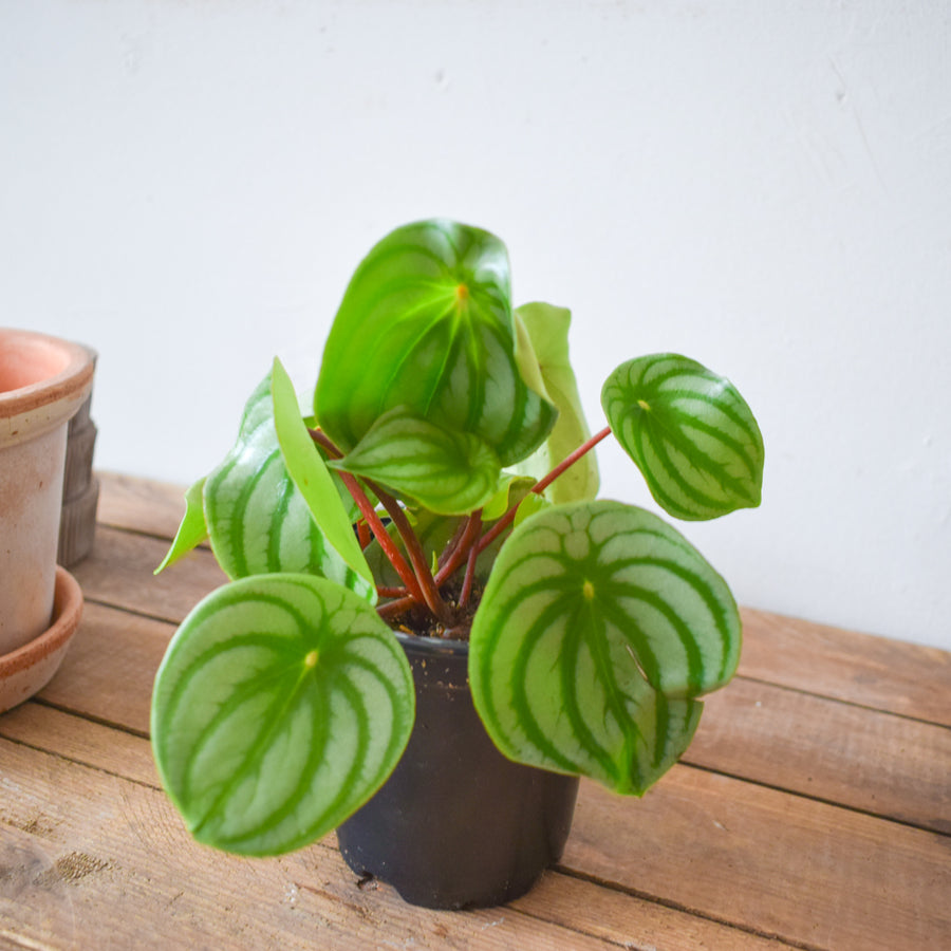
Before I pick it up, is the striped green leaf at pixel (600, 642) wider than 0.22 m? Nope.
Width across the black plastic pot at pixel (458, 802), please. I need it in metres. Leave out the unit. 0.109
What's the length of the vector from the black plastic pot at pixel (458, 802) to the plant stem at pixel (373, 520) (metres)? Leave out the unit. 0.121
